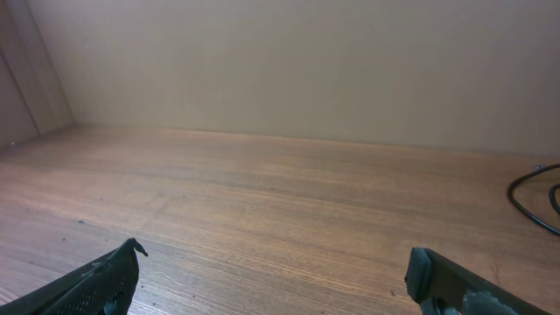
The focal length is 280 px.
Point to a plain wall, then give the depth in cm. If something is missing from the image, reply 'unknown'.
(297, 60), 59.3 cm
